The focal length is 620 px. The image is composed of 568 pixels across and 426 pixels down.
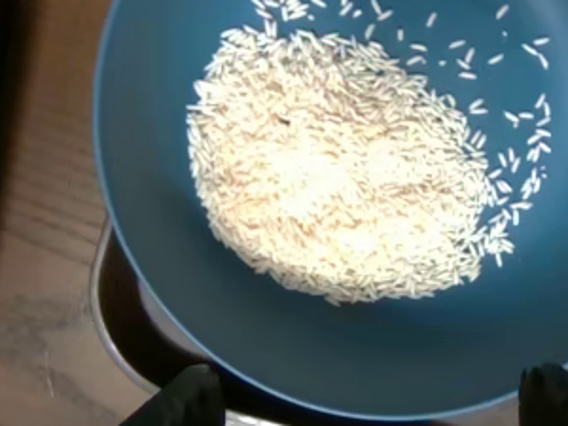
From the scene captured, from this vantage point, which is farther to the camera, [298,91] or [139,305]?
[139,305]

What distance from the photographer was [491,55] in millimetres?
228

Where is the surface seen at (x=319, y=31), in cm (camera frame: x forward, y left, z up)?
(23.0, -1.4, 6.9)

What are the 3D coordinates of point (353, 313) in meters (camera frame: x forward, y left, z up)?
(0.247, -0.028, -0.040)

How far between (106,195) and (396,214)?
0.10 meters

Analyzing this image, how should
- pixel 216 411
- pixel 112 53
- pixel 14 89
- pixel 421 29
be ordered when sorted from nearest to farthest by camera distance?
1. pixel 216 411
2. pixel 112 53
3. pixel 421 29
4. pixel 14 89

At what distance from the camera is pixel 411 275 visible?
0.25 metres

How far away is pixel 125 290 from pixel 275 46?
11.4 centimetres

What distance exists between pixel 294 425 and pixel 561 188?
0.486 ft

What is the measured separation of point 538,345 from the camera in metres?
0.22

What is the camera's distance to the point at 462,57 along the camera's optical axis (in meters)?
0.23

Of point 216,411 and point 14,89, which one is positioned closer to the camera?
point 216,411

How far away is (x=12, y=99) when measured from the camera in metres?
0.25

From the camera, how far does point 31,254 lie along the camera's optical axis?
26.3 centimetres

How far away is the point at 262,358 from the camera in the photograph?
0.22 meters

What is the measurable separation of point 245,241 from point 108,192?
59 mm

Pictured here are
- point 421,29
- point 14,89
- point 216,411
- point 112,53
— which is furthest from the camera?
point 14,89

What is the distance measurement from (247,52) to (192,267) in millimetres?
82

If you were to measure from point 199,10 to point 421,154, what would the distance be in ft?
0.32

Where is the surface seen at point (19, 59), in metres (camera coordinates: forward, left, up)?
(0.247, 0.099, 0.059)

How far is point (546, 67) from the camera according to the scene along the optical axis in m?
0.23

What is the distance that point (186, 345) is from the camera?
265 mm
